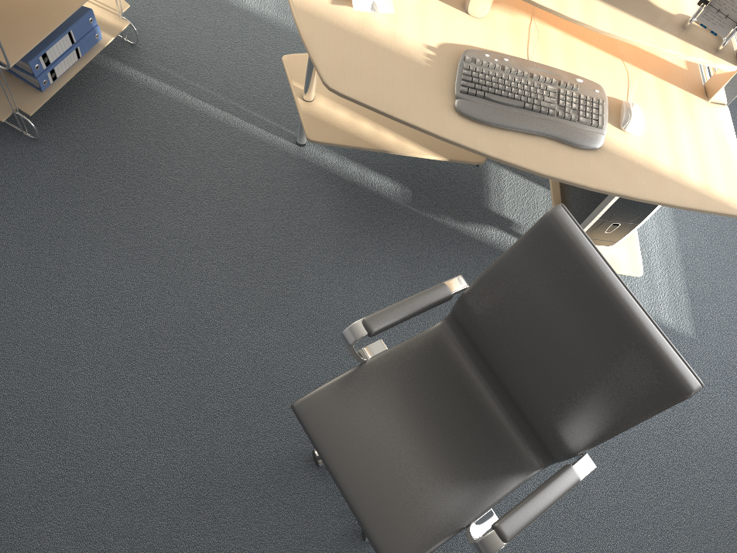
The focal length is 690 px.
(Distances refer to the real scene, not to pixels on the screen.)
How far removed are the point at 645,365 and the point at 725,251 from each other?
1742 millimetres

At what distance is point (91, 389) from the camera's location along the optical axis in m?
2.19

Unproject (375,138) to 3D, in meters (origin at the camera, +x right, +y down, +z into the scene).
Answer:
(0.03, -0.49, 2.45)

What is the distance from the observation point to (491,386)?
188cm

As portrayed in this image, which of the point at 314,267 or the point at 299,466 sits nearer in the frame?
the point at 299,466

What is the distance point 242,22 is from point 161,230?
3.44 feet

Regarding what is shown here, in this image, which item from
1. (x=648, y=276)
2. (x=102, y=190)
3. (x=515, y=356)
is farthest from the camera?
(x=648, y=276)

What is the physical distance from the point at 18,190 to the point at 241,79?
0.95 m

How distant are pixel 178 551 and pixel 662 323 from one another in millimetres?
1931

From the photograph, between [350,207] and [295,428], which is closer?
[295,428]

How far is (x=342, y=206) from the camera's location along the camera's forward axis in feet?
8.65

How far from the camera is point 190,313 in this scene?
92.6 inches

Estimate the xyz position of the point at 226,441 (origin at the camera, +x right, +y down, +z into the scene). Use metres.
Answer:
(-0.45, 0.53, 2.20)

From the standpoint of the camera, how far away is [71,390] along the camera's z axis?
218 centimetres

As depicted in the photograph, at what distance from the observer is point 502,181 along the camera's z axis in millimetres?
2822

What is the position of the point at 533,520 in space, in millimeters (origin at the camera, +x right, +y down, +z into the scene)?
(358, 532, 1497)

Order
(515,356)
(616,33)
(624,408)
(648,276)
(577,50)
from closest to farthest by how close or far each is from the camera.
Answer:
(624,408)
(515,356)
(616,33)
(577,50)
(648,276)

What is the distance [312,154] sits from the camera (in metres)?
2.71

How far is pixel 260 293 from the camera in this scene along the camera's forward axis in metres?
2.43

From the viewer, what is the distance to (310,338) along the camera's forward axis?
2392mm

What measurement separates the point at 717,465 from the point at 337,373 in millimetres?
1412

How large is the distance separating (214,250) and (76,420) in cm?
72

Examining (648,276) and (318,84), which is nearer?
(318,84)
